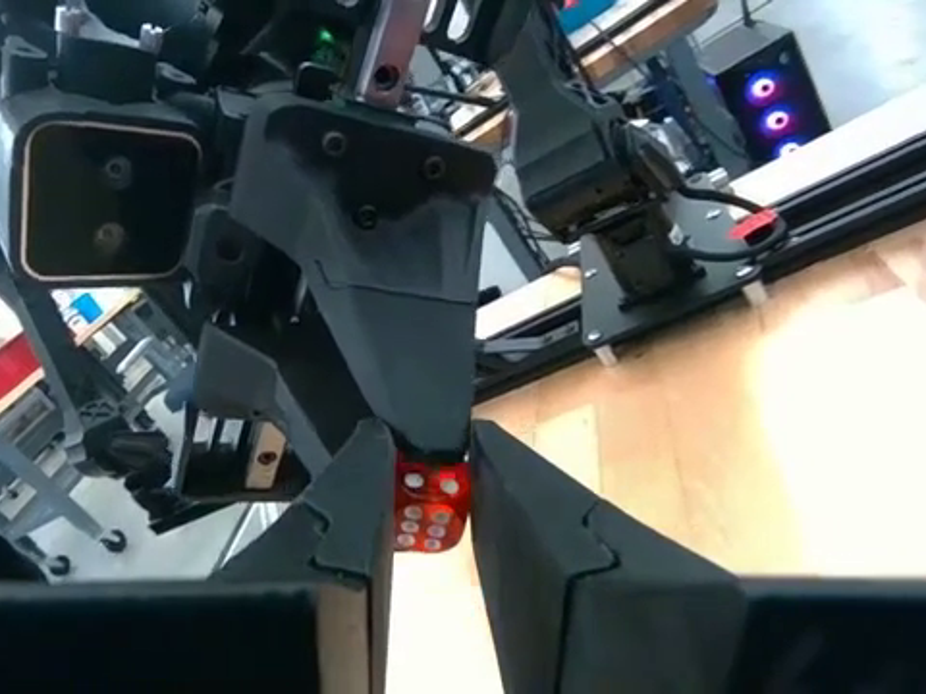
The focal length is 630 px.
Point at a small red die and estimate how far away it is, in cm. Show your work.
Pixel: (433, 506)
Edge pixels: (432, 463), (432, 552)
Size in the image = 552 − 463 = 89 px
Real size ≈ 1.5 cm
Depth = focal length × real size ÷ size in the image = 630 × 1.5 ÷ 89 = 10.6 cm
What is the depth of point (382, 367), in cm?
12.2
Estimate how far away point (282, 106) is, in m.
0.143
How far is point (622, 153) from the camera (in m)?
0.399
